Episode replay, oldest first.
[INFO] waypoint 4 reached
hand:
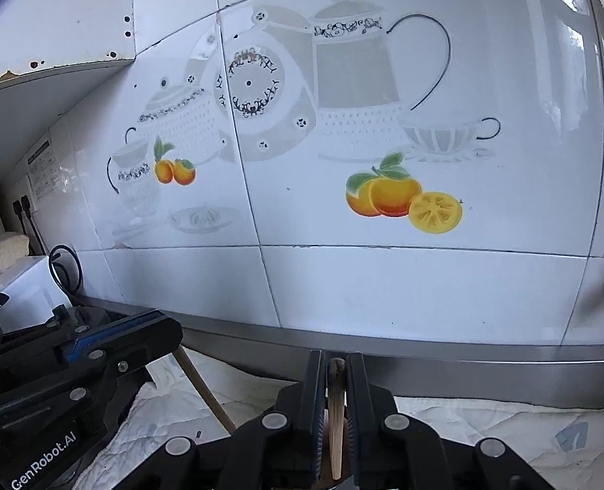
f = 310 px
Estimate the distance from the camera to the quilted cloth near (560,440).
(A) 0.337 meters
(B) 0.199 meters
(B) 0.199 meters
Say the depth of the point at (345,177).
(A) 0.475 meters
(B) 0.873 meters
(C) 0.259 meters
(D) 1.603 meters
(C) 0.259 meters
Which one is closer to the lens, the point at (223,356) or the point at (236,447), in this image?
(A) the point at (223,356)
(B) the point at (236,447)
(B) the point at (236,447)
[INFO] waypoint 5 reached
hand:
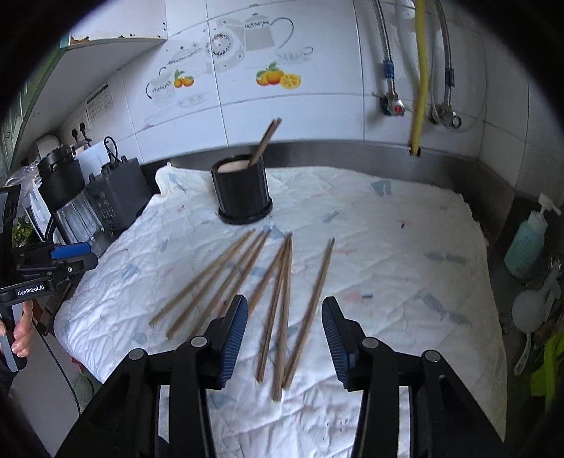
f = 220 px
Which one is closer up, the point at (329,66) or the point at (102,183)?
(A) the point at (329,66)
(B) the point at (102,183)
(A) the point at (329,66)
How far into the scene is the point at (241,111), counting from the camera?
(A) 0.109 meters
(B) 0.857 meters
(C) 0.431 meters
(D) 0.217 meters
(C) 0.431 meters
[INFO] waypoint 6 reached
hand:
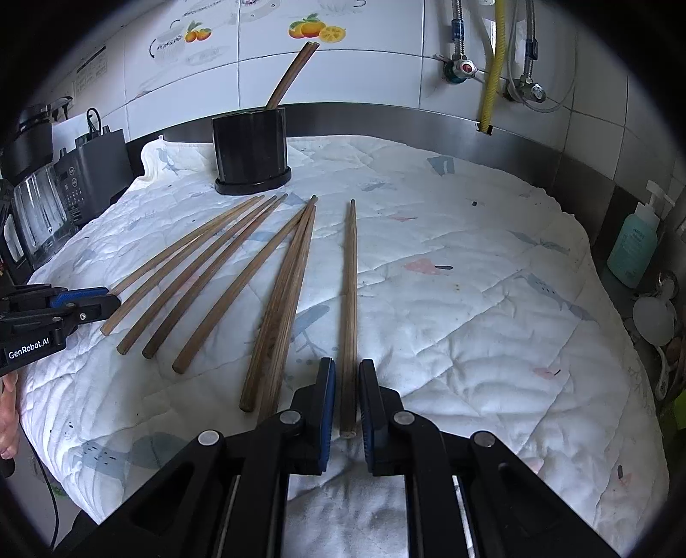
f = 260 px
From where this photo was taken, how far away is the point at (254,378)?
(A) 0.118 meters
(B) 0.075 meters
(A) 0.118 meters
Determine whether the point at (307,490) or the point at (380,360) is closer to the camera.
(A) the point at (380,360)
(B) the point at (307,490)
(B) the point at (307,490)
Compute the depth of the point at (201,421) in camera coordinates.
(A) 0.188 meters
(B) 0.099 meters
(B) 0.099 meters
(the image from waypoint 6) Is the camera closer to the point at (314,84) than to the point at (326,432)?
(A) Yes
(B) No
(B) No
